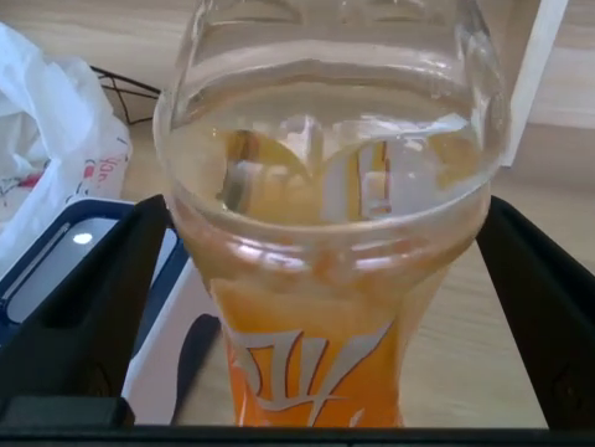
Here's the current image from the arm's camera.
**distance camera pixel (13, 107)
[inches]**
15.8 in.

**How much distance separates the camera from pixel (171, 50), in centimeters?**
49.9 cm.

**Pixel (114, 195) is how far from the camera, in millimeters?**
349 mm.

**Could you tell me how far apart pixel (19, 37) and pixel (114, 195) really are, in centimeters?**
15.0 cm.

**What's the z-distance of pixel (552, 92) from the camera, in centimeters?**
40.8 cm.

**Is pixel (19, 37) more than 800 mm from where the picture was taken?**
No.

